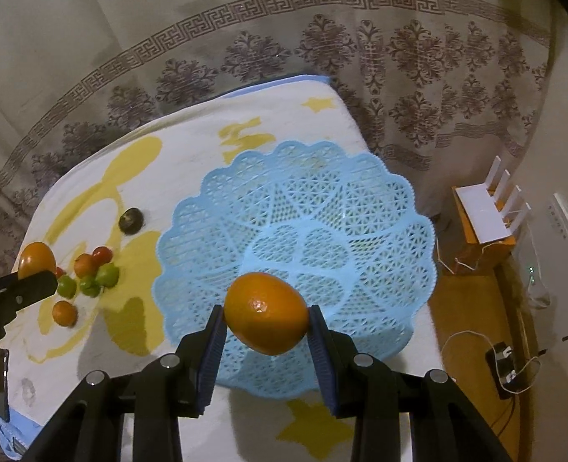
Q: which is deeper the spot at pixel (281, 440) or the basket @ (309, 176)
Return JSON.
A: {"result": "basket @ (309, 176)"}
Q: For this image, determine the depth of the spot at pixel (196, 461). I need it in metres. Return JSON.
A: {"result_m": 0.143}
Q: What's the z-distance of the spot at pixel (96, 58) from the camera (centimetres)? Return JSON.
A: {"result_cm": 33.7}
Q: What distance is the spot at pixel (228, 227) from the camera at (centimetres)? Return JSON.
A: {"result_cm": 24.5}
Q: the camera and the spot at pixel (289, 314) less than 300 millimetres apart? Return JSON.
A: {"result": true}
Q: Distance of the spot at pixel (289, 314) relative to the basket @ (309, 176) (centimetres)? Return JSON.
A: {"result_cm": 16.8}
